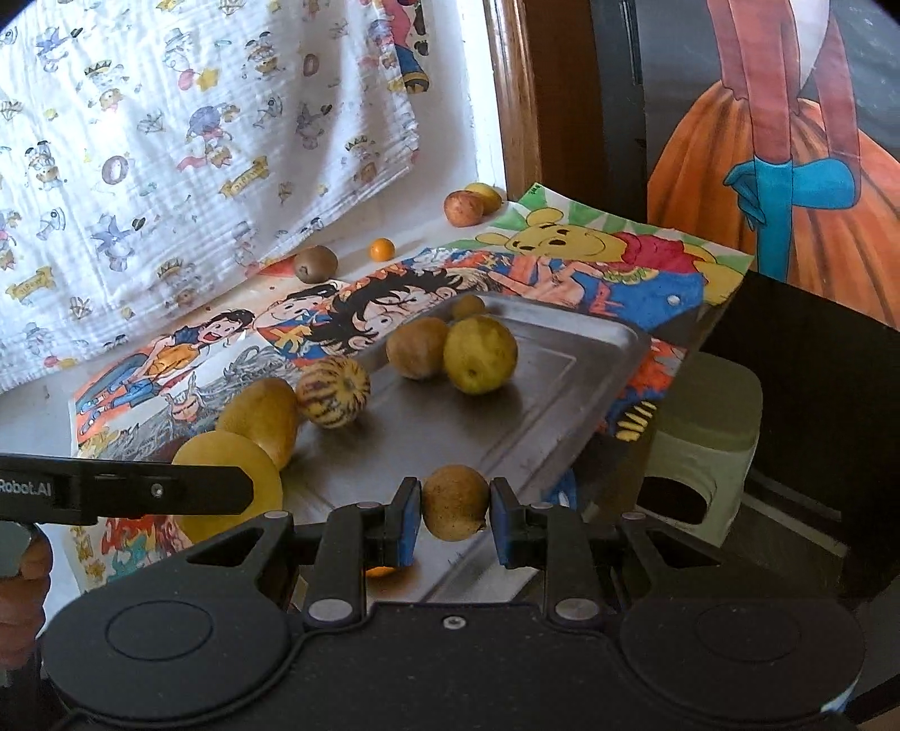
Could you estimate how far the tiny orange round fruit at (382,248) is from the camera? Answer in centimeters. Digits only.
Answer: 54.2
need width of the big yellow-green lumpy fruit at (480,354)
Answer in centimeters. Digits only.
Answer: 4.8
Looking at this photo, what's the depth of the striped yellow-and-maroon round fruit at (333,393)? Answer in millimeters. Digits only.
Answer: 259
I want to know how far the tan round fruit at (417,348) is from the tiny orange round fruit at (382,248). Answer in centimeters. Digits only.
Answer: 29.9
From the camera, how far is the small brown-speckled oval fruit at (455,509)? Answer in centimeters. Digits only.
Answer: 13.0
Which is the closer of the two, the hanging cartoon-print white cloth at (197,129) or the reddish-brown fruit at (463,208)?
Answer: hanging cartoon-print white cloth
